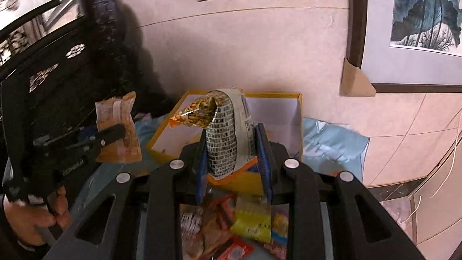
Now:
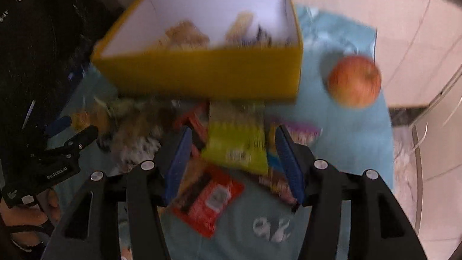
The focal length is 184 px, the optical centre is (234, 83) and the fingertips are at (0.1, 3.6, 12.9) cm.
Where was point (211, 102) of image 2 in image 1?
[238, 195]
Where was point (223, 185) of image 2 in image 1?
[240, 246]
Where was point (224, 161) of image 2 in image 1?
[243, 233]
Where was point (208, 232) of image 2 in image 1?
out of view
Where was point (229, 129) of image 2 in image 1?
[248, 215]
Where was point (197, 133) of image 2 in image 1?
[226, 214]
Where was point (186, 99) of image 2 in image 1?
[219, 189]
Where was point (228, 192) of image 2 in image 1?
[243, 251]
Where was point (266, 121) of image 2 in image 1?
[273, 212]
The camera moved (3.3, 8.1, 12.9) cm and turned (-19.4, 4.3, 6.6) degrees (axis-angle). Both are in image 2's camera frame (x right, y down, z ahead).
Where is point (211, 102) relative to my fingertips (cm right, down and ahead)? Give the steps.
Same point in image 1: (238, 195)
Lens distortion: too large to triangulate
Depth by eye: about 26.2 cm
Right of the camera = (x - centre x) * depth / focal length = (211 - 234) * 26.2 / 184 = -3.3 cm
Down from the camera = (y - centre y) * depth / focal length = (102 - 83) * 26.2 / 184 = 2.7 cm
Offset = (right, down, depth) - fingertips = (-3.3, 2.7, 26.2) - (0.1, 3.6, 12.9) = (-3.4, -0.9, 13.3) cm
Would closing now pinch that exact spot? no
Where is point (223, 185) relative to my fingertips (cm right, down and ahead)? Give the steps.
Same point in image 1: (240, 246)
Lens distortion: too large to triangulate
Depth by eye: about 19.3 cm
Right of the camera: about -1.4 cm
Down from the camera: about 12.1 cm
Offset = (right, down, depth) - fingertips = (-1.4, 12.1, 19.3) - (0.1, 3.6, 12.9) = (-1.5, 8.5, 6.4) cm
Would closing now pinch that exact spot? no
